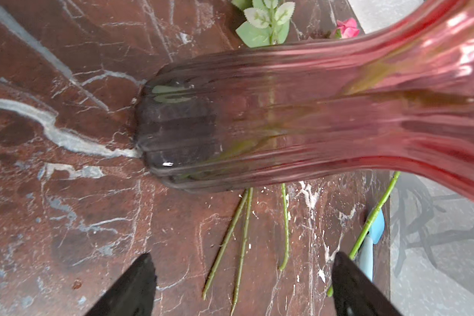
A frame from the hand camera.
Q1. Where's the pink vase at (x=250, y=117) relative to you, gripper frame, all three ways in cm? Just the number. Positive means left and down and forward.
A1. [-1, -3, 6]

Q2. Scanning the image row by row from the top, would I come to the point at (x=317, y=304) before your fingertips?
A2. no

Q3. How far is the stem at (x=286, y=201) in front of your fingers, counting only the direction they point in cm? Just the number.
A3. 20

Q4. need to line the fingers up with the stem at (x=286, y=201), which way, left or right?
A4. right

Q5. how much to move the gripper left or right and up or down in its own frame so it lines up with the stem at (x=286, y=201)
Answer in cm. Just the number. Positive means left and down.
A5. [-6, 15]

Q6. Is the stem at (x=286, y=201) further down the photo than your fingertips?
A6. no

